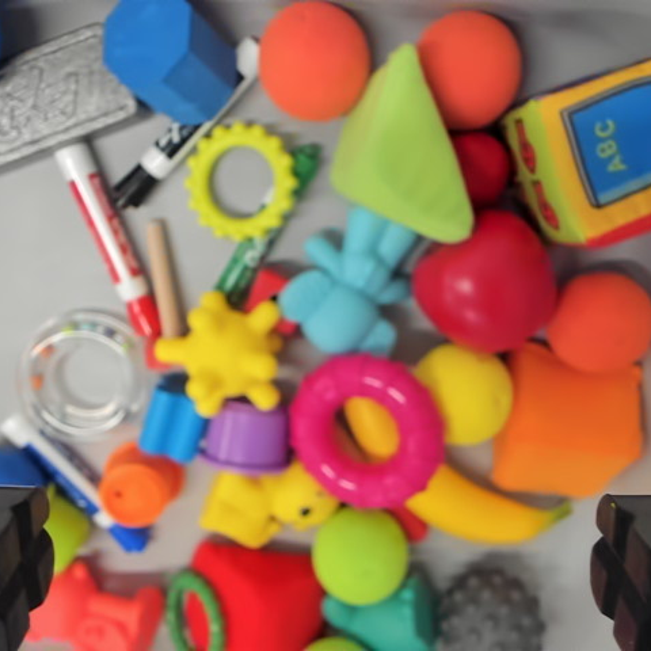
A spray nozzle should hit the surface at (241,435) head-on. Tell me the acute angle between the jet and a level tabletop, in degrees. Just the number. 77
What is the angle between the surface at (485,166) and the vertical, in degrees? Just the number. 75
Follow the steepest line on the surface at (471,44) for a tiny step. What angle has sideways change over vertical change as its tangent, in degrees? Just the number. 73
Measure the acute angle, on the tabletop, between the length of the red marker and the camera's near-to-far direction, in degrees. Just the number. 19
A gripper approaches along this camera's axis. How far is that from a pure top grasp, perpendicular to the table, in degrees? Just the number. 15
